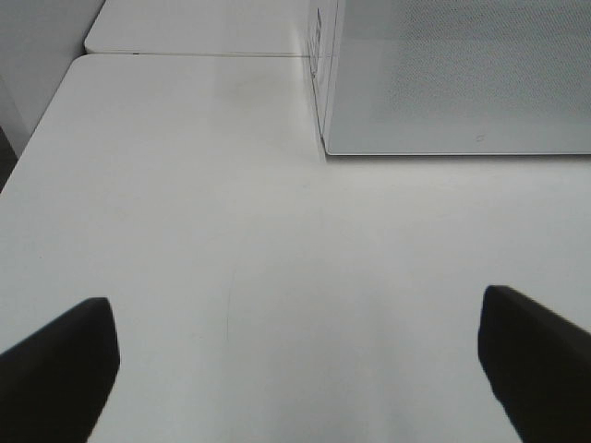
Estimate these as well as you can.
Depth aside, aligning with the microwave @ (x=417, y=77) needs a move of 13 cm right and 3 cm up.
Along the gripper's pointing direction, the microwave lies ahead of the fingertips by 37 cm.
